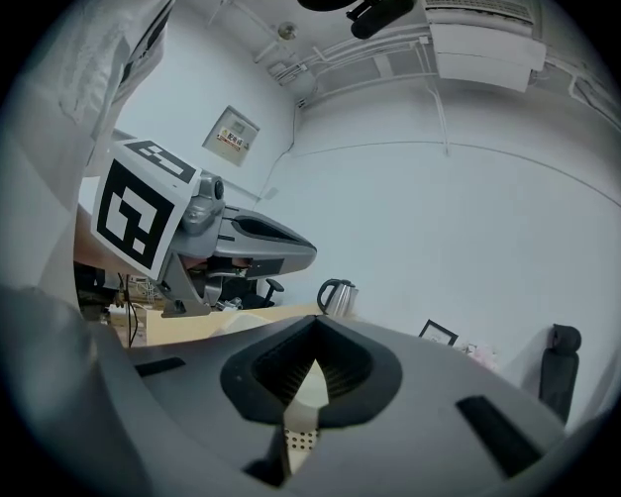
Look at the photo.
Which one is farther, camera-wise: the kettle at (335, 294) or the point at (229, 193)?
The more distant is the point at (229, 193).
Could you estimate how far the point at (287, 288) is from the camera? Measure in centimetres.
Looks like 136.1 centimetres.
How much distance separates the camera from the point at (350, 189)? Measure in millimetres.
Estimated at 1153 millimetres.
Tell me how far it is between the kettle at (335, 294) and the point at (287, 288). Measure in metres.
I'd say 0.683 metres.
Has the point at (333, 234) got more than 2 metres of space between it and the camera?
no
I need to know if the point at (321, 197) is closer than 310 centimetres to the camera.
yes
